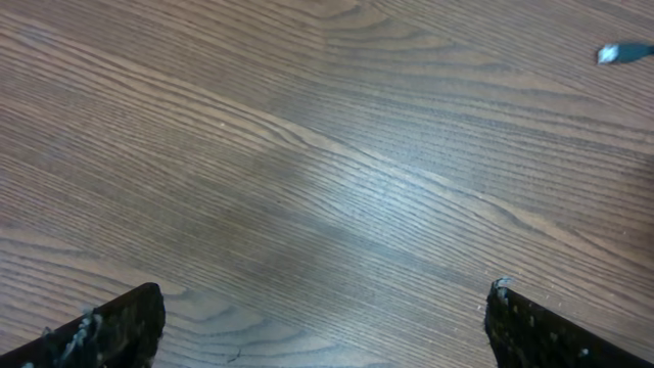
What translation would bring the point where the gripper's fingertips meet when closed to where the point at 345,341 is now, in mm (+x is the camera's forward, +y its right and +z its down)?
(182, 16, 98)

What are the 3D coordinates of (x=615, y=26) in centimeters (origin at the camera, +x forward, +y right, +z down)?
(30.7, 26.9, -14.8)

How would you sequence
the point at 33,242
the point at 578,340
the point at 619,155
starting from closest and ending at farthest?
the point at 578,340
the point at 33,242
the point at 619,155

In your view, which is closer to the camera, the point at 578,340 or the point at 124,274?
the point at 578,340

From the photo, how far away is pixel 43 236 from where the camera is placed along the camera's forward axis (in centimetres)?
27.0

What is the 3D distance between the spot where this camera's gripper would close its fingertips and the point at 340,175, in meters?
0.194

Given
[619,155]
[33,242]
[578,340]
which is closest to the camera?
[578,340]

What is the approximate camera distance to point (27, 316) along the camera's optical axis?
266 mm

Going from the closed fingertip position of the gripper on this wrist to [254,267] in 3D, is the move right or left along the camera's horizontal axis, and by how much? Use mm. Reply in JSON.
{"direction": "left", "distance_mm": 60}

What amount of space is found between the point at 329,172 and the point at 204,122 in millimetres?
114

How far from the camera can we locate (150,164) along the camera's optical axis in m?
0.278

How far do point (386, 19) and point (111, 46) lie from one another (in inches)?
9.45

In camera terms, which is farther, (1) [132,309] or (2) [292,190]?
(2) [292,190]

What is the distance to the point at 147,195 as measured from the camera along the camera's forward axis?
0.276 m

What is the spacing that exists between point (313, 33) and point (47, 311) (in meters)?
0.320

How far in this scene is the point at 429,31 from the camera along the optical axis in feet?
0.977

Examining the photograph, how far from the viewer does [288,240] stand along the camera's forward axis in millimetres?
279

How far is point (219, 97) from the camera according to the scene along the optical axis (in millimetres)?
284

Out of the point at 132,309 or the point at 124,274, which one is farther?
the point at 124,274

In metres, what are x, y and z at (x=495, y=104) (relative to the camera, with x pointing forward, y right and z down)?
(0.296, 0.150, -0.072)

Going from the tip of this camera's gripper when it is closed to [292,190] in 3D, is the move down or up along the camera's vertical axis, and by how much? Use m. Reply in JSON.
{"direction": "up", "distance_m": 0.029}

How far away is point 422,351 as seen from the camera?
0.280m

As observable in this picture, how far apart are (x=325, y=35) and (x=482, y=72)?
0.145 metres

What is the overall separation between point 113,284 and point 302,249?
0.158 m

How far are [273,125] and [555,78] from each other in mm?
260

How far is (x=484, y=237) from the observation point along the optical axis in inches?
11.34

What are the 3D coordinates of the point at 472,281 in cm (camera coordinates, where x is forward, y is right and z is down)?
(28.5, 12.5, 8.4)
